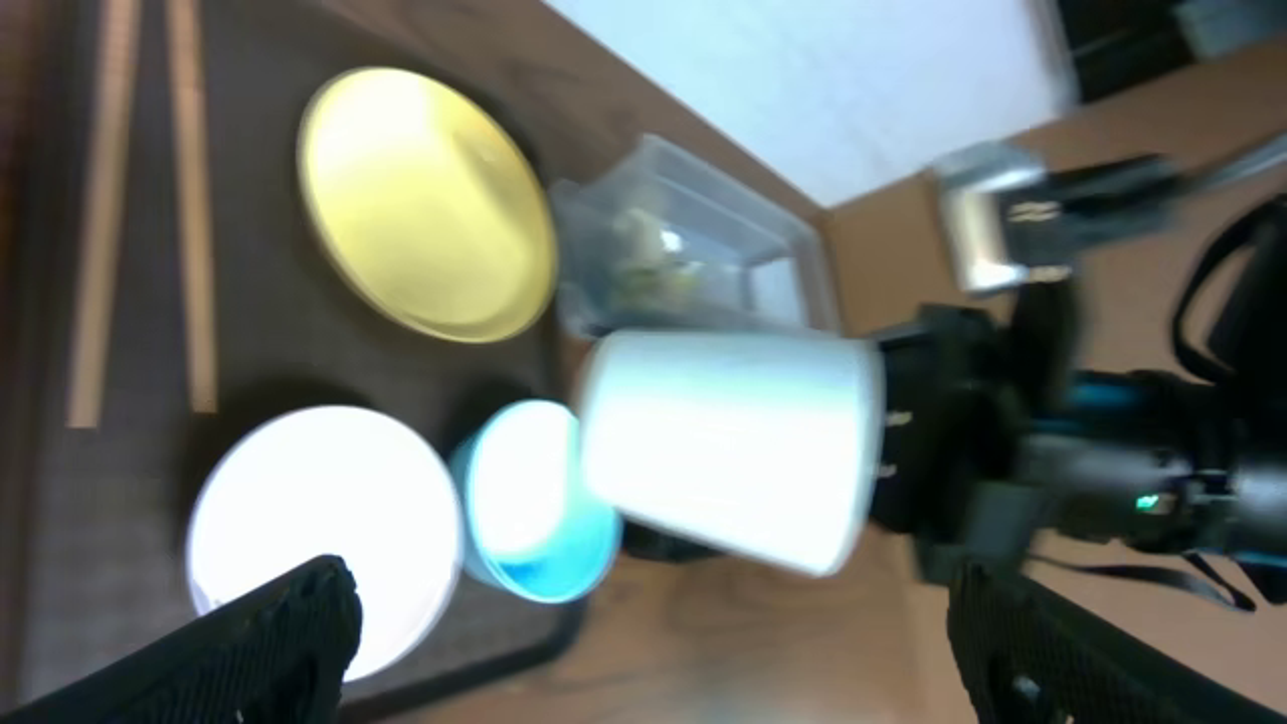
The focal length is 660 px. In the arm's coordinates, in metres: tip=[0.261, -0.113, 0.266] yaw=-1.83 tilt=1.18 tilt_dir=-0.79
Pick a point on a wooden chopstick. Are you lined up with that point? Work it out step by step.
Wooden chopstick: at (105, 218)
Spot straight below the gripper: (95, 644)
Offset right in the picture ≈ -0.052 m
Offset up in the picture ≈ 0.170 m
Picture right, in the arm's axes = (cos(yaw), sin(yaw)) = (cos(-1.83), sin(-1.83)) = (-0.256, -0.967)
Picture up, in the arm's axes = (-sin(yaw), cos(yaw)) = (0.967, -0.256)
Move = offset right · picture right + offset up · picture up = -0.052 · (-0.256, -0.967) + 0.170 · (0.967, -0.256) = (0.178, 0.007) m
New position = tip + move = (0.261, -0.113) + (0.178, 0.007) = (0.439, -0.106) m
Distance to move = √(0.178² + 0.007²) = 0.178 m
Lined up (within 0.02 m)? 0.178 ≥ 0.02, so no
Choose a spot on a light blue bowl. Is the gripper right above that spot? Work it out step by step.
Light blue bowl: at (556, 572)
Spot straight below the gripper: (95, 644)
Offset right in the picture ≈ 0.220 m
Offset up in the picture ≈ 0.053 m
Picture right, in the arm's axes = (cos(yaw), sin(yaw)) = (cos(-1.83), sin(-1.83)) = (-0.256, -0.967)
Picture up, in the arm's axes = (-sin(yaw), cos(yaw)) = (0.967, -0.256)
Move = offset right · picture right + offset up · picture up = 0.220 · (-0.256, -0.967) + 0.053 · (0.967, -0.256) = (-0.005, -0.226) m
New position = tip + move = (0.261, -0.113) + (-0.005, -0.226) = (0.256, -0.339) m
Distance to move = √((-0.005)² + (-0.226)²) = 0.226 m
Lined up (within 0.02 m)? 0.226 ≥ 0.02, so no
